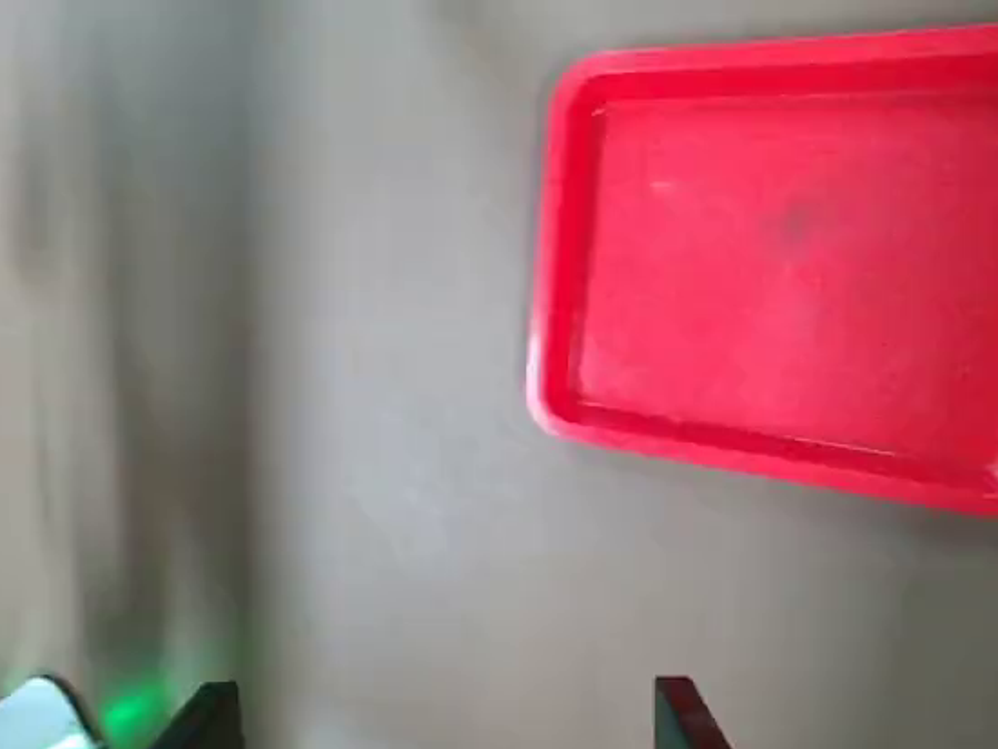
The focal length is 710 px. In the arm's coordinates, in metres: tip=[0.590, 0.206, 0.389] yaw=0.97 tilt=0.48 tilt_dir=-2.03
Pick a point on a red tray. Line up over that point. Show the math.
Red tray: pixel (806, 236)
Where the gripper would land: (733, 427)
Offset right in the image: about 0.040 m
Offset up in the image: about 0.127 m
Image right, in the arm's axes = (cos(yaw), sin(yaw)) = (cos(0.97), sin(0.97)) = (0.565, 0.825)
Image up, in the arm's axes = (-sin(yaw), cos(yaw)) = (-0.825, 0.565)
Move = offset right * image right + offset up * image up = 0.040 * (0.565, 0.825) + 0.127 * (-0.825, 0.565) = (-0.082, 0.105) m
New position = tip + move = (0.590, 0.206) + (-0.082, 0.105) = (0.508, 0.311) m
Length of the move = sqrt((-0.082)^2 + 0.105^2) = 0.133 m
Lined up already (within 0.02 m)? 0.133 >= 0.02, so no
